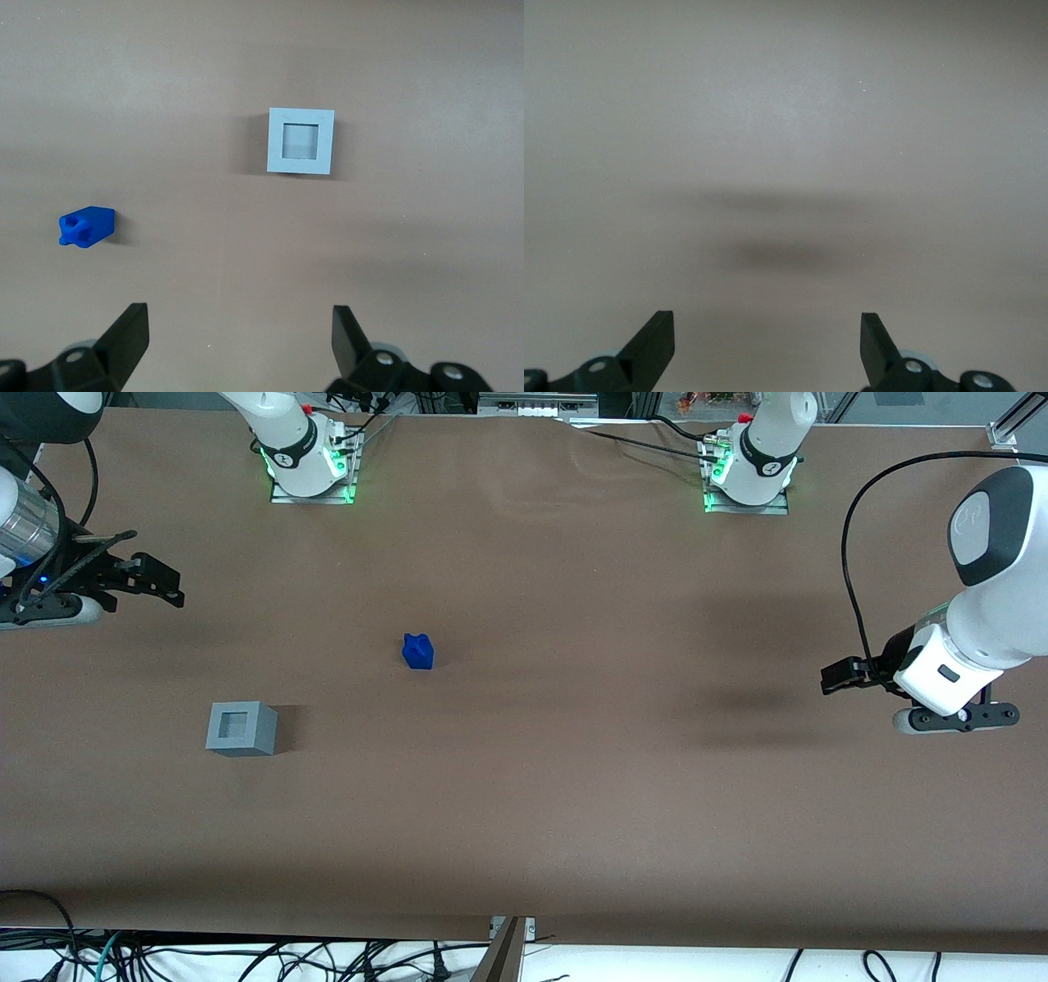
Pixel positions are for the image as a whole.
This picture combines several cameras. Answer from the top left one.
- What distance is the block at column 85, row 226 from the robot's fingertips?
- Estimated at 41.6cm.
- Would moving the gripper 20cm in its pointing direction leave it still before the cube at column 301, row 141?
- Yes
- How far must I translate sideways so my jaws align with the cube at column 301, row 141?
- 5.9cm to the right, more or less.
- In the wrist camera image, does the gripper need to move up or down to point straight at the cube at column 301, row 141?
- Up, in the image.
